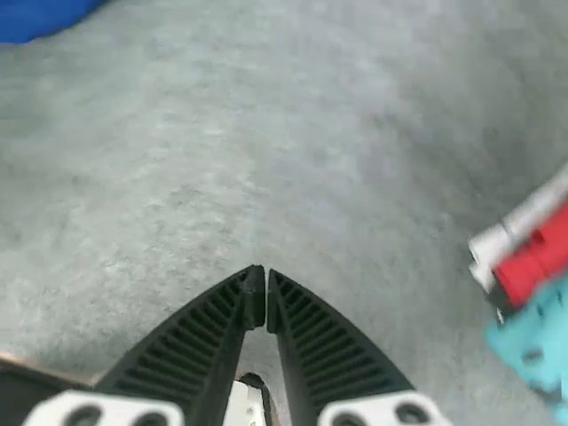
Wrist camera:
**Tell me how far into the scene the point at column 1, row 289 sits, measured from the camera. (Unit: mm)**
248 millimeters

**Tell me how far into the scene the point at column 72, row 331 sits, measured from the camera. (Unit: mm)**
258 millimeters

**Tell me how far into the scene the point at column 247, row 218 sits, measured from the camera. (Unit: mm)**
241 millimeters

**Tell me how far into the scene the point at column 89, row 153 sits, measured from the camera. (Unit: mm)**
227 millimeters

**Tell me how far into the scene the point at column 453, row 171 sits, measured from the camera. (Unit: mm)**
237 millimeters

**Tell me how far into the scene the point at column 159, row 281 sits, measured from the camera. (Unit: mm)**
251 millimeters

